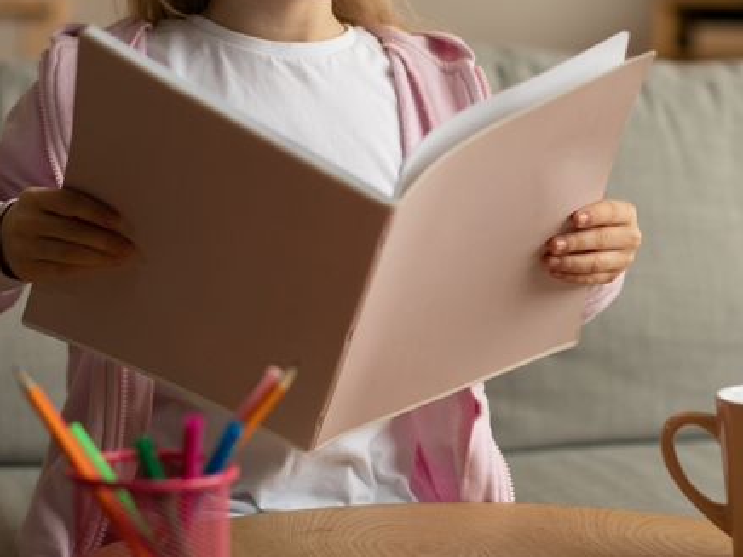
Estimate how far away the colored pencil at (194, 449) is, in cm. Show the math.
Edge pixels: (194, 411), (192, 479)
Real size across the view ≈ 2.9 cm
Size in pixels = √((194 - 192)² + (479 - 411)²) = 68 px
Focal length ≈ 1580 px
Distance = focal length · real size / size in pixels = 1580 · 2.9 / 68 = 67.4 cm
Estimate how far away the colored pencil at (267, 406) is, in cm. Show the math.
Edge pixels: (297, 368), (239, 438)
Real size across the view ≈ 4.1 cm
Size in pixels = √((297 - 239)² + (438 - 368)²) = 91 px
Distance = focal length · real size / size in pixels = 1580 · 4.1 / 91 = 71.2 cm
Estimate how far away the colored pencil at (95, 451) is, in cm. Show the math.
Edge pixels: (72, 421), (113, 482)
Real size across the view ≈ 3.3 cm
Size in pixels = √((113 - 72)² + (482 - 421)²) = 73 px
Distance = focal length · real size / size in pixels = 1580 · 3.3 / 73 = 71.4 cm
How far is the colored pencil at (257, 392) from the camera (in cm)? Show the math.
Edge pixels: (279, 366), (235, 415)
Real size across the view ≈ 3.0 cm
Size in pixels = √((279 - 235)² + (415 - 366)²) = 66 px
Distance = focal length · real size / size in pixels = 1580 · 3.0 / 66 = 71.8 cm
